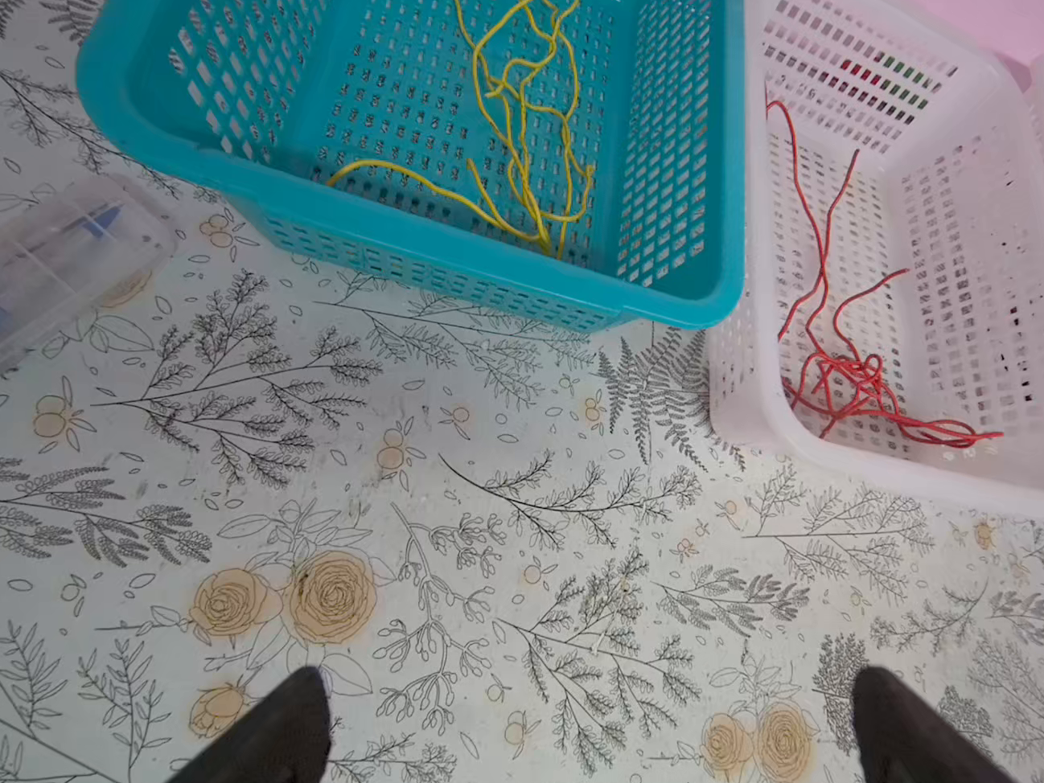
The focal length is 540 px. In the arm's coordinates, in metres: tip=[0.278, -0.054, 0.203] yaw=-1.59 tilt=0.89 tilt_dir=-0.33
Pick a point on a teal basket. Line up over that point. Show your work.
Teal basket: at (277, 51)
Where the gripper would land: (447, 645)
Offset right in the image ≈ -0.115 m
Offset up in the image ≈ 0.267 m
Image right, in the arm's axes = (cos(yaw), sin(yaw)) = (cos(-1.59), sin(-1.59)) = (-0.019, -1.000)
Image up, in the arm's axes = (-sin(yaw), cos(yaw)) = (1.000, -0.019)
Move = offset right · image right + offset up · image up = -0.115 · (-0.019, -1.000) + 0.267 · (1.000, -0.019) = (0.269, 0.110) m
Goal = tip + move = (0.278, -0.054) + (0.269, 0.110) = (0.547, 0.056) m
Length of the move = √(0.269² + 0.110²) = 0.291 m
Lined up already (within 0.02 m)? 0.291 ≥ 0.02, so no
